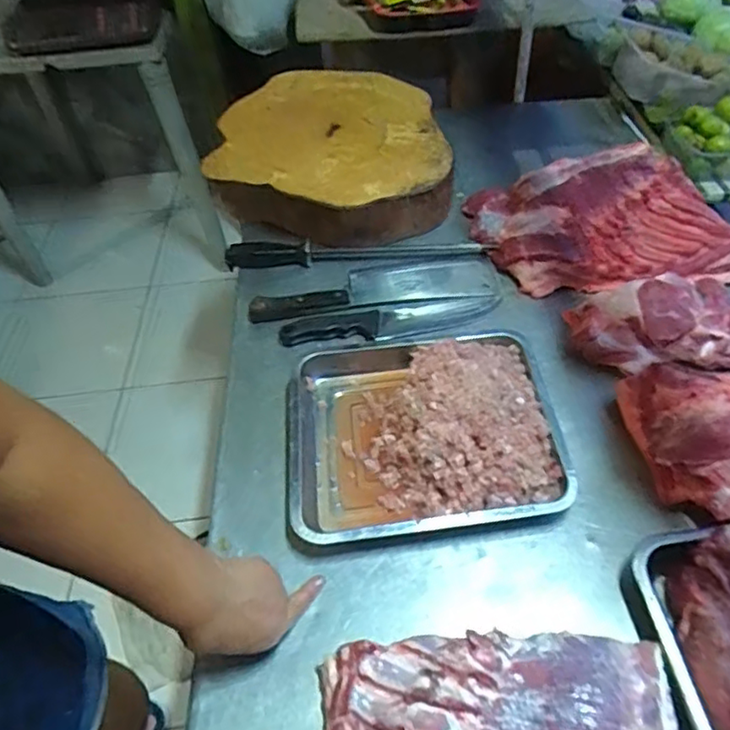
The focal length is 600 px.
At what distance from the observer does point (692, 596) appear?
0.550 m

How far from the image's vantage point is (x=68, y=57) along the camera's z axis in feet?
4.489

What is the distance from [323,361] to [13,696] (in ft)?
1.436

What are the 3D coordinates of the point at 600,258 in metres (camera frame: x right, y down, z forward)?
(0.343, -0.154, 0.841)

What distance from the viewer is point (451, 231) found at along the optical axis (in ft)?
3.205

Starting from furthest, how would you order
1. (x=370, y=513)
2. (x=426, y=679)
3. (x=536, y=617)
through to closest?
(x=370, y=513) → (x=536, y=617) → (x=426, y=679)

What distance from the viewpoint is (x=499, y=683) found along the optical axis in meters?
0.528

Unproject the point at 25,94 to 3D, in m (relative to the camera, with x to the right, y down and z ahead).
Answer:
(-1.096, -0.887, 2.013)

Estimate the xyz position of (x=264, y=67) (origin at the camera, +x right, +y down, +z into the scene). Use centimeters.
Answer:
(-26.4, -79.0, 157.1)

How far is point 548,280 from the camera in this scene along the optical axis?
857mm

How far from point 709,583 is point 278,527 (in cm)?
43.3

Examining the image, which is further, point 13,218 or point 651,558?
point 13,218

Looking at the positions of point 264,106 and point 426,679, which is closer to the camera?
point 426,679

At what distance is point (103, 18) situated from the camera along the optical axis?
136.5cm

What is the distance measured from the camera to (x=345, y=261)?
0.940 metres

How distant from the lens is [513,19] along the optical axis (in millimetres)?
1121

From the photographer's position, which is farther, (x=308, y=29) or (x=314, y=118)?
(x=308, y=29)

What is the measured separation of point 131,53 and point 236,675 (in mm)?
1320

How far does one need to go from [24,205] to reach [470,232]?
6.115 ft

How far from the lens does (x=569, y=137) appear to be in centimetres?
115.0

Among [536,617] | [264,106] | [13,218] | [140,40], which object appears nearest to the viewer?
[536,617]

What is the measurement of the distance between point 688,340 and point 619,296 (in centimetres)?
10.4

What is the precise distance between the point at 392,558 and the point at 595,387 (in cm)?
34.5
